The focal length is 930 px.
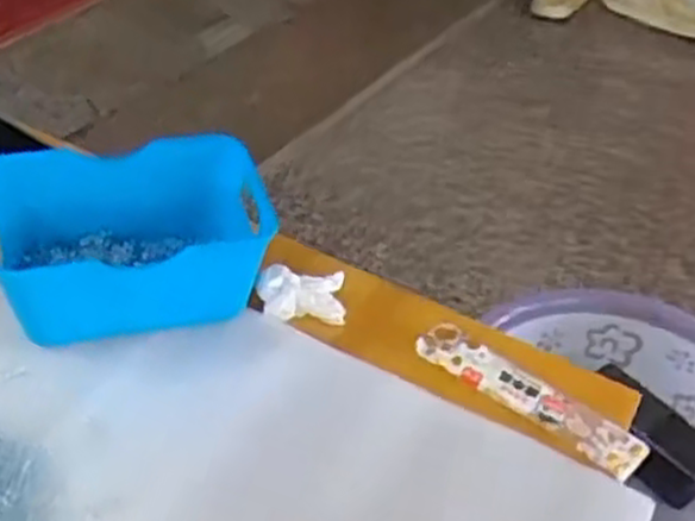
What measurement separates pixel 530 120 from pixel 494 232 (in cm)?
27.6

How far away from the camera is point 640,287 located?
142.2 cm

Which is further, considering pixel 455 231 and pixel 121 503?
pixel 455 231

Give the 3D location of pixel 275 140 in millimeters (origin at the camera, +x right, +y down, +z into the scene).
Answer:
(-111, -183, 1431)

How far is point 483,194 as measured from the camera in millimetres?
1442

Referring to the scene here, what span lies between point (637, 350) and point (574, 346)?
0.06 meters

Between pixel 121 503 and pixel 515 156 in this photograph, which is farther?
pixel 515 156

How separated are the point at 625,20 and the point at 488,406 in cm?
164.9

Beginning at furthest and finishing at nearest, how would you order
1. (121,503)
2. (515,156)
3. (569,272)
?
1. (515,156)
2. (569,272)
3. (121,503)

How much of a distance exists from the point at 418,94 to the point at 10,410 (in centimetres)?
111.3

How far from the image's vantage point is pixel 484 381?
1.713ft

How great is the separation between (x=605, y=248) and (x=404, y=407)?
3.403 ft

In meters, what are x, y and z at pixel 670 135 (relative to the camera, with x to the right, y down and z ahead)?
(0.582, -0.226, 1.704)

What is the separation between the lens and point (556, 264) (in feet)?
4.54

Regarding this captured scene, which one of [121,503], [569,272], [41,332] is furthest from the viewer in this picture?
[569,272]

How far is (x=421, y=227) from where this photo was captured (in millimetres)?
1362

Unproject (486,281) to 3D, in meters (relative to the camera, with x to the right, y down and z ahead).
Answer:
(0.196, 0.030, 1.330)

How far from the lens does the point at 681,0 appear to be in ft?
6.60

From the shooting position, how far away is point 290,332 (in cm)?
53.1

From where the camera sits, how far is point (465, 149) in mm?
1441

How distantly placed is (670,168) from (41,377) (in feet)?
4.53

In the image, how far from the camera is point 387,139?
141.2 centimetres

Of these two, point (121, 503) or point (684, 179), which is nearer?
point (121, 503)
